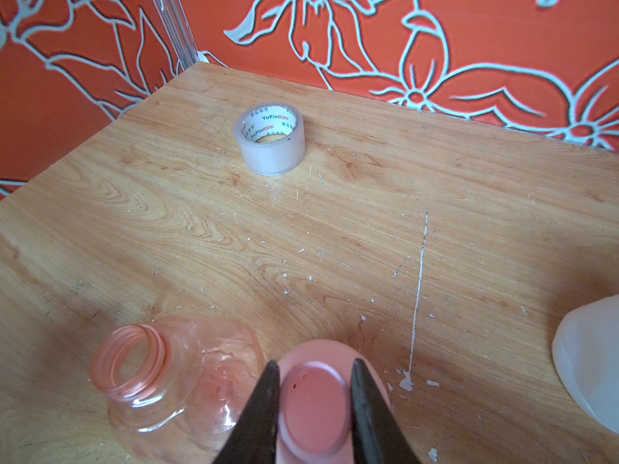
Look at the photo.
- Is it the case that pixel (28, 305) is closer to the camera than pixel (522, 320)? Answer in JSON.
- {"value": false}
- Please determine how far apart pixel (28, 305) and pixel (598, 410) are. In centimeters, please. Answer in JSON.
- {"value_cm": 51.1}
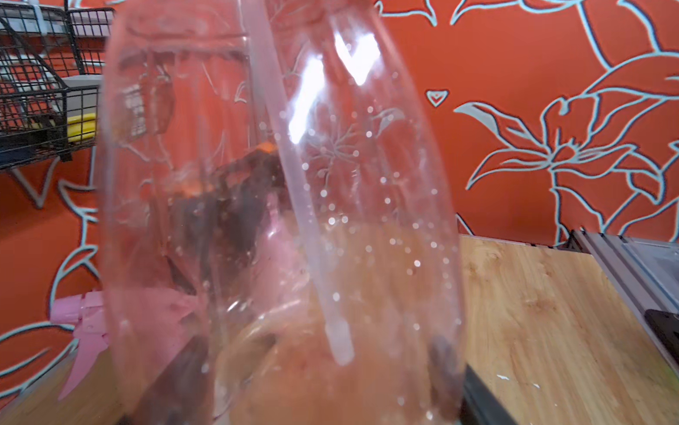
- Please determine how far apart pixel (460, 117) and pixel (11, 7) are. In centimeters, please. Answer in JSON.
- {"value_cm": 68.5}
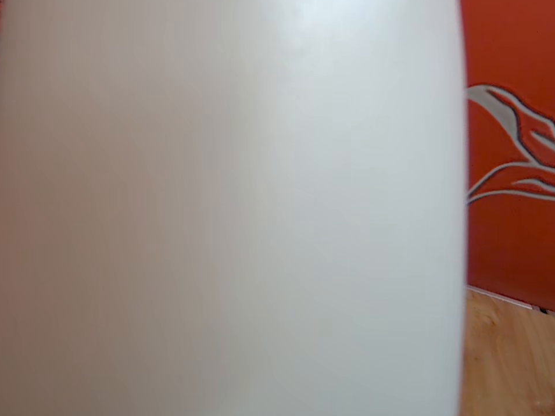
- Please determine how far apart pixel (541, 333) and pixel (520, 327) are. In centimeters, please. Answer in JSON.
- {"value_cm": 2.3}
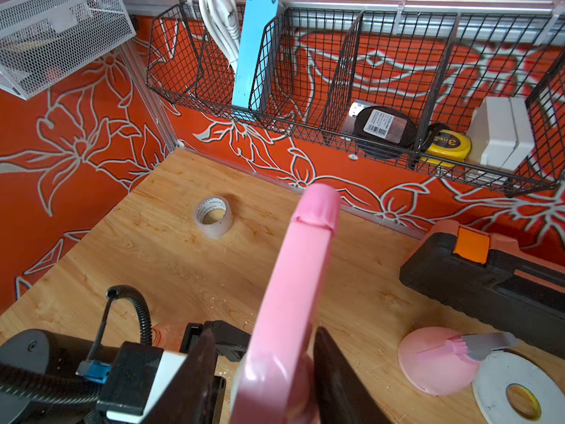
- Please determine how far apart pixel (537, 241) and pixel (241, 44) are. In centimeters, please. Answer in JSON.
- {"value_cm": 62.0}
